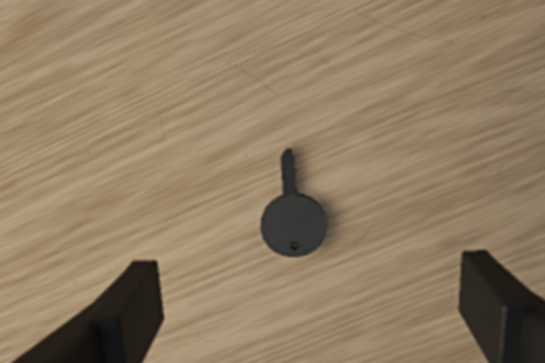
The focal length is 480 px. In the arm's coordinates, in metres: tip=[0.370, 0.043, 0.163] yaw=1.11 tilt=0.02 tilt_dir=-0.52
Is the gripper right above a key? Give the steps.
Key: pixel (293, 217)
Where the gripper would land: (307, 202)
Gap right in the picture: about -0.006 m
Gap up in the picture: about -0.005 m
Picture right, in the arm's axes = (cos(yaw), sin(yaw)) = (cos(1.11), sin(1.11)) = (0.445, 0.896)
Picture up, in the arm's axes = (-sin(yaw), cos(yaw)) = (-0.896, 0.445)
Move = gap right * picture right + gap up * picture up = -0.006 * (0.445, 0.896) + (-0.005) * (-0.896, 0.445) = (0.002, -0.008) m
Target = tip + move = (0.370, 0.043) + (0.002, -0.008) = (0.372, 0.035) m
Length of the move = sqrt(0.002^2 + (-0.008)^2) = 0.008 m
Lined up (within 0.02 m)? 0.008 < 0.02, so yes
